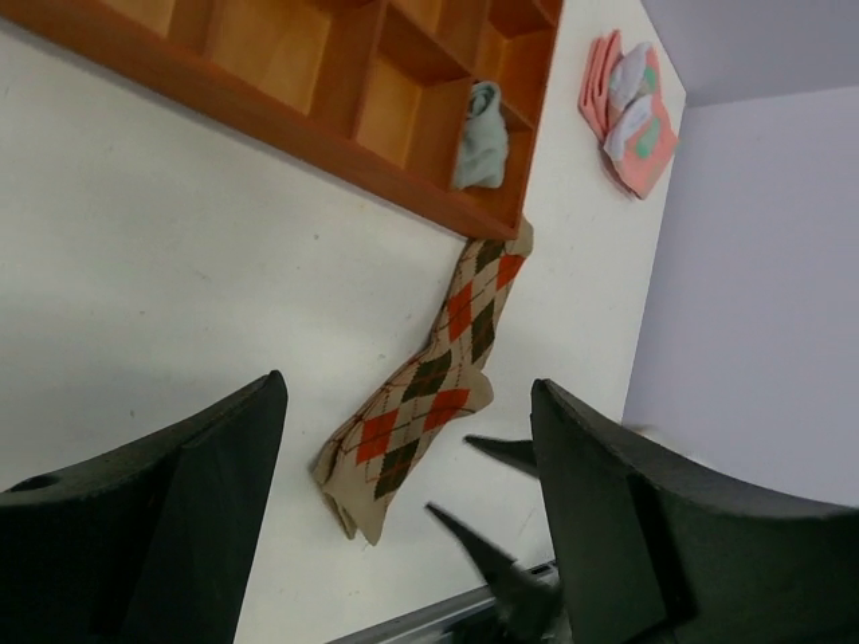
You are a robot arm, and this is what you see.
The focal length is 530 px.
Q: Given that the tan sock located at (430, 389) won't move, must the orange tray located at (243, 113) go left or right to reach it?
(A) right
(B) left
A: A
Q: Which side of the image would the grey sock located at (482, 134) move toward on its way to the orange tray located at (243, 113), the left or the right?
(A) left
(B) right
A: A
Q: The tan sock located at (430, 389) won't move. To reach it, does the grey sock located at (482, 134) go up or down in the image?
(A) down
(B) up
A: A
